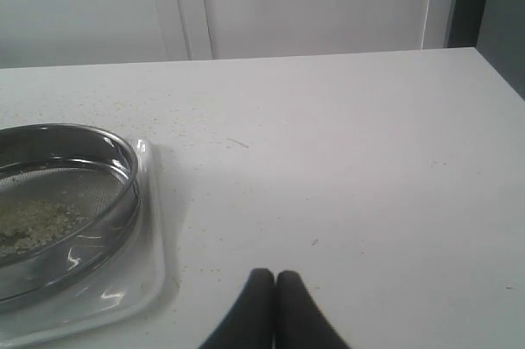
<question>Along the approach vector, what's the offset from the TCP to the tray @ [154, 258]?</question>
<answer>20.6 centimetres</answer>
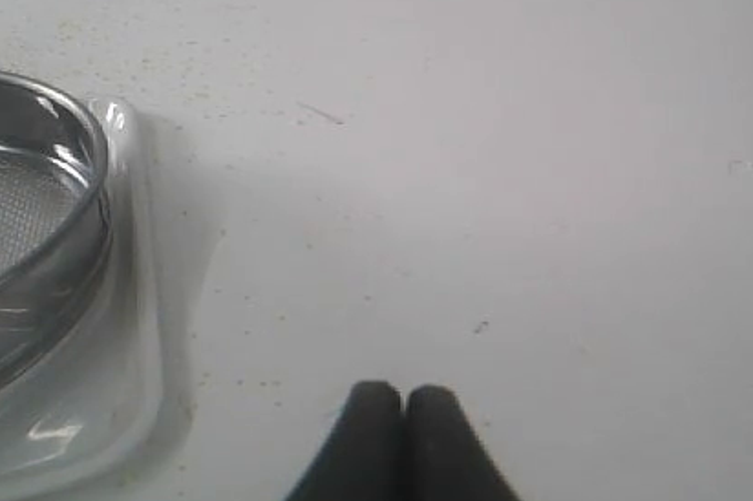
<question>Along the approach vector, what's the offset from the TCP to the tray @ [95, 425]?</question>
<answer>17.6 centimetres</answer>
